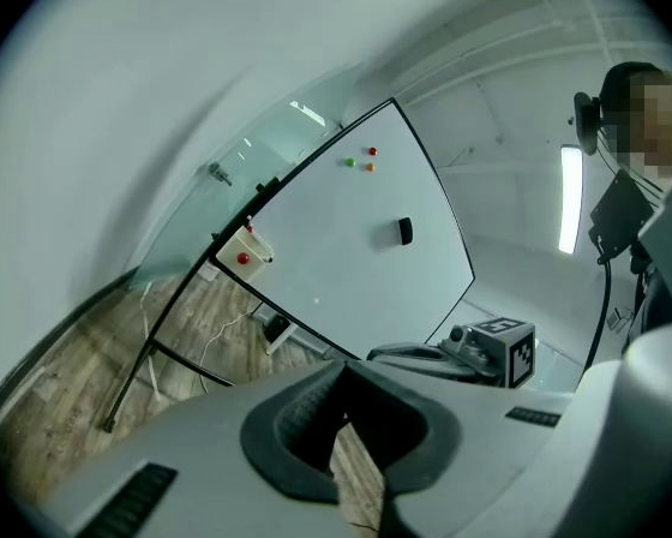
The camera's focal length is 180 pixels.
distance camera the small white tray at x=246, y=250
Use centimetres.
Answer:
44.4
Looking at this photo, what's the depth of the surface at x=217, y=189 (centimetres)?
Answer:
108.7
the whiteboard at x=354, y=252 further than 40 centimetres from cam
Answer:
yes
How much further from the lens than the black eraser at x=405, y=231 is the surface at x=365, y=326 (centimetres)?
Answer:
10.8
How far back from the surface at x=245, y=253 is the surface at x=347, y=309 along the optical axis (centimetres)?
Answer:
29.9
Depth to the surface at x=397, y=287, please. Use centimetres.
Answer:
80.7
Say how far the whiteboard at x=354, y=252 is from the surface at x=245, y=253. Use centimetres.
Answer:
38.5
